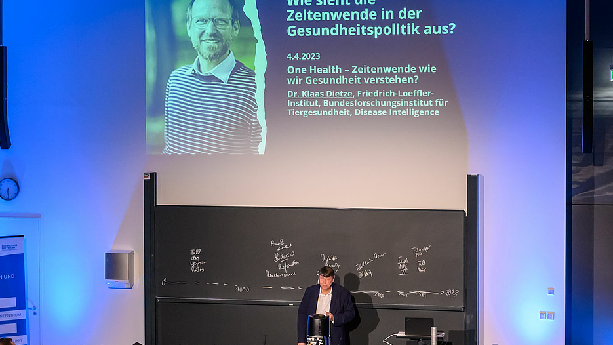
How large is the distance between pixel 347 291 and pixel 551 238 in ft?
7.10

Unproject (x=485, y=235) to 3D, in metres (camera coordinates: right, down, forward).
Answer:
(1.84, 0.64, 7.54)

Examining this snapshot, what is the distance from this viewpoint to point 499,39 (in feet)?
24.5

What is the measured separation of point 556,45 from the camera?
7.39m

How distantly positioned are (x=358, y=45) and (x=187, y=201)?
8.15 ft

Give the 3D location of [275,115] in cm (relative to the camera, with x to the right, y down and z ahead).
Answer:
(-34, -61, 789)

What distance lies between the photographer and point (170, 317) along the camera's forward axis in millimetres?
8012

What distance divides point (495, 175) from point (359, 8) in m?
2.22

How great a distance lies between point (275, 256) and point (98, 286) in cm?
206

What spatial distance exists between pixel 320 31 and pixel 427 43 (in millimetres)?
1127

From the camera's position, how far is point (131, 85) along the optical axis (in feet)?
26.6

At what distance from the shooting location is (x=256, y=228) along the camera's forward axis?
7.84 metres

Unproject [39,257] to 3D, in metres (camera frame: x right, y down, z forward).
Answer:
(-2.98, 0.95, 8.27)

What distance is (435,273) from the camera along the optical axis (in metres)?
7.50

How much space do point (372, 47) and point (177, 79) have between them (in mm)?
2145

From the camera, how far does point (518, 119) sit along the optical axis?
749 centimetres

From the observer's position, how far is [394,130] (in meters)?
7.66

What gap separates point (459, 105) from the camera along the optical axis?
756cm
